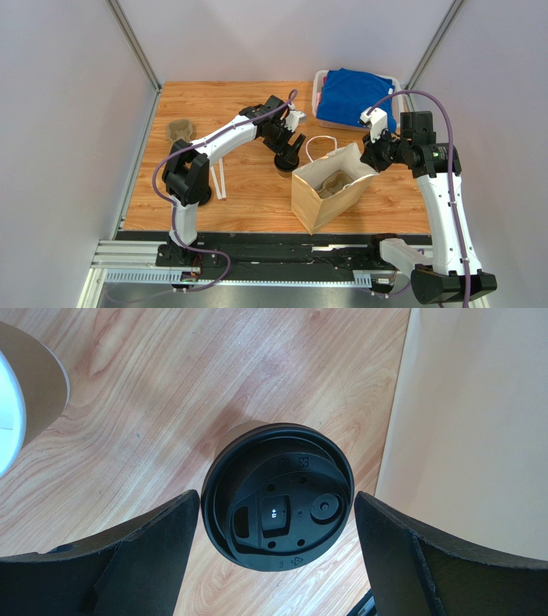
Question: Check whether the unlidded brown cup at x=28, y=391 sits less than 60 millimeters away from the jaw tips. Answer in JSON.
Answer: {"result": false}

